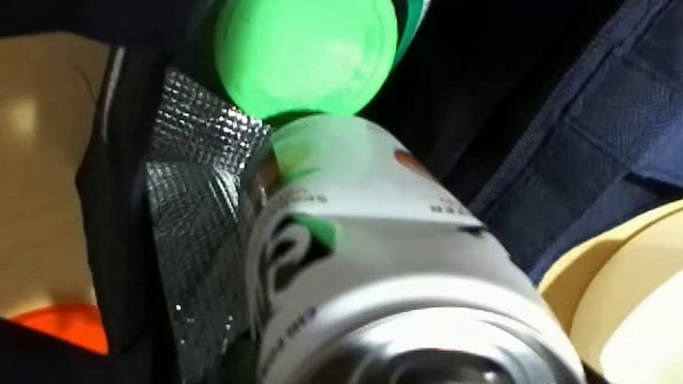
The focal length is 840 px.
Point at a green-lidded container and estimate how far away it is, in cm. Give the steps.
Location: (304, 38)
Edges: (214, 31), (397, 21)
Size in pixels = sqrt((397 - 214)**2 + (31 - 21)**2) = 183 px
Physical size ~ 5.8 cm
Distance = focal length * physical size / size in pixels = 840 * 5.8 / 183 = 26.6 cm
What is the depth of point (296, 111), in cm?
27.8
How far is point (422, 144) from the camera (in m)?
0.329
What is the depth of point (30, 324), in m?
0.550
